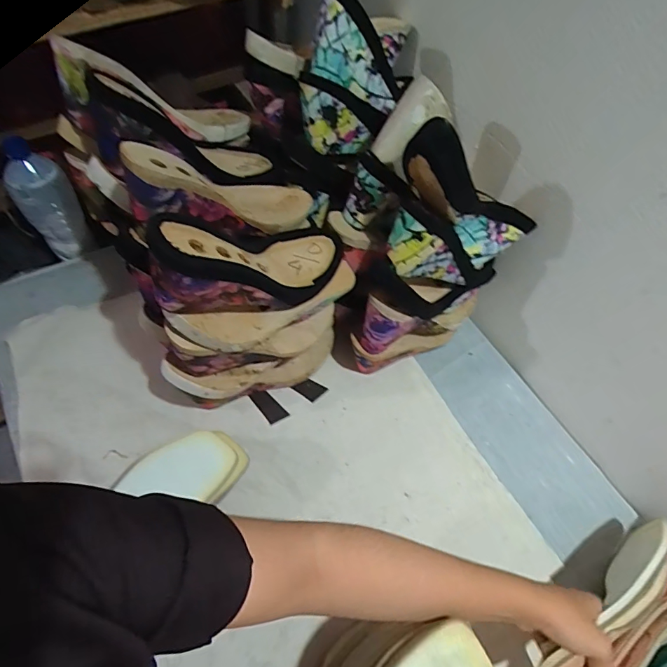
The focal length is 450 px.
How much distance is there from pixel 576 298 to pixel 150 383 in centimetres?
58.4

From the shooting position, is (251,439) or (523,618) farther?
(251,439)

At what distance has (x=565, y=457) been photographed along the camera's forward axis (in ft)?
2.116

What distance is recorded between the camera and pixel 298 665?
1.599 ft

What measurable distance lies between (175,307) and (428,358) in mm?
433

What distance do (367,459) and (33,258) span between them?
2.403 feet

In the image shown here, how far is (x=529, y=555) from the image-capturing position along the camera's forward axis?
0.567 metres

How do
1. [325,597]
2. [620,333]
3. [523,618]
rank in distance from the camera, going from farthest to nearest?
[620,333]
[523,618]
[325,597]

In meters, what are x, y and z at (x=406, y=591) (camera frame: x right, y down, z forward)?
(0.060, 0.212, 0.368)

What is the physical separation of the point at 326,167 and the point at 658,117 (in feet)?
1.188

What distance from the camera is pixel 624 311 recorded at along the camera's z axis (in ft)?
1.733

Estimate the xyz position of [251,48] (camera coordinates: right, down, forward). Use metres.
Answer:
(-0.093, -0.323, 0.508)

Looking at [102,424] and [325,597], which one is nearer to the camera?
[325,597]

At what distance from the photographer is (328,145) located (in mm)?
554

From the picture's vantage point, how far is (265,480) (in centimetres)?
59.2

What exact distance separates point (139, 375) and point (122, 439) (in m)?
0.091

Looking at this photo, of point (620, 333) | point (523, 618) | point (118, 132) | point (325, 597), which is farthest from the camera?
point (620, 333)

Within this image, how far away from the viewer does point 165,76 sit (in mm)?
738

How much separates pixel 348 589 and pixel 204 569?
0.454 feet

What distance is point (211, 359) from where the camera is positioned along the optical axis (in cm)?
47.9

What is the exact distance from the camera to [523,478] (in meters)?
0.633

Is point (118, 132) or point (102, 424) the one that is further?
point (102, 424)

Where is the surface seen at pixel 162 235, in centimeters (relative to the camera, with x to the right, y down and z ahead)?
(-13.2, -7.5, 34.6)
